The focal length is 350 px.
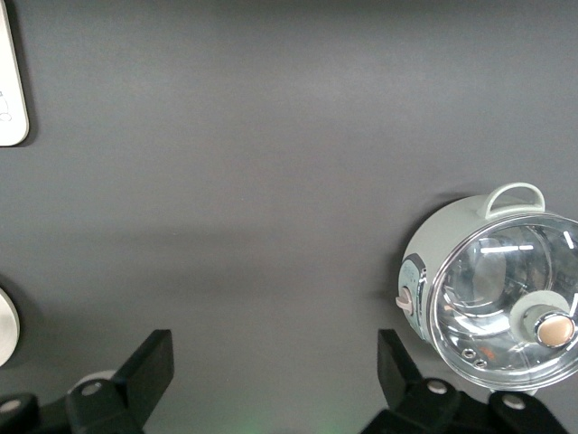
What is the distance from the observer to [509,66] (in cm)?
48.6

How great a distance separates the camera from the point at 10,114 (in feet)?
1.659

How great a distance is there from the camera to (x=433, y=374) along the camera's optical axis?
60.6 cm

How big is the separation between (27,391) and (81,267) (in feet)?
0.905

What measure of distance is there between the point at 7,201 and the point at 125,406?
599mm

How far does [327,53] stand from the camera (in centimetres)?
48.6

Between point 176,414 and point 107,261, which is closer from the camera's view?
point 107,261

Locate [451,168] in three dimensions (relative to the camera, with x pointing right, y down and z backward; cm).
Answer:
(23.9, -7.4, -52.1)

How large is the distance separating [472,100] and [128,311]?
24.93 inches

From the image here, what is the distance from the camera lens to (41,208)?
548mm

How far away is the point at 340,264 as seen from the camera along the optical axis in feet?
1.837

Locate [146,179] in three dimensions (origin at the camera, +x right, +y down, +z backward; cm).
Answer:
(-22.1, -5.9, -53.3)

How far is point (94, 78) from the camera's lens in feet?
1.638

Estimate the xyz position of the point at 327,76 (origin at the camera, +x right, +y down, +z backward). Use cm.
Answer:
(5.1, -20.1, -49.3)

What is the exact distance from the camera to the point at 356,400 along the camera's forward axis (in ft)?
2.039

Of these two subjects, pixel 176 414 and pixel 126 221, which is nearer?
pixel 126 221

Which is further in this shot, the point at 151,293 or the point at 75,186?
the point at 151,293

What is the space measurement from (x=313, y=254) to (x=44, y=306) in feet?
1.527

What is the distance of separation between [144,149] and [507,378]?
23.55 inches

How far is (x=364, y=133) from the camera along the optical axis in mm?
511

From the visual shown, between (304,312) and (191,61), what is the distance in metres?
0.423
